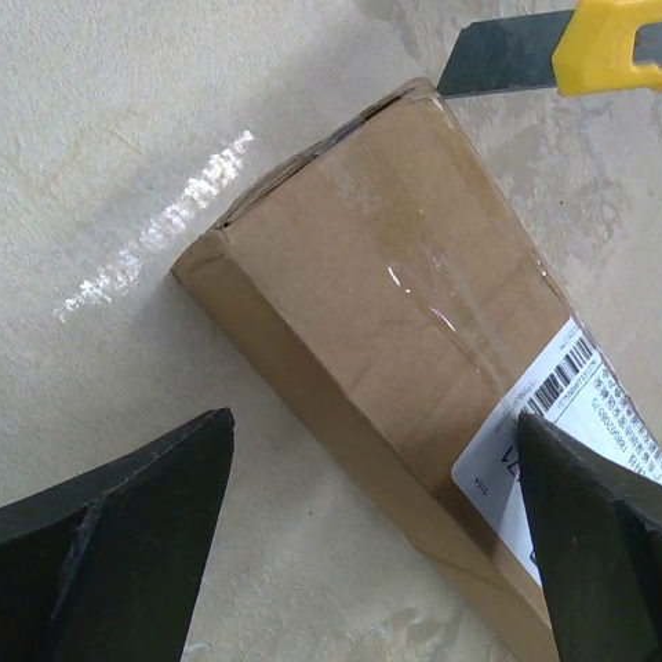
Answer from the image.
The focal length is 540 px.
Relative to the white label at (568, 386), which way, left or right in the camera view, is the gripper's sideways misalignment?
left
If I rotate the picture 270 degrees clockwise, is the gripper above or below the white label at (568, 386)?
below
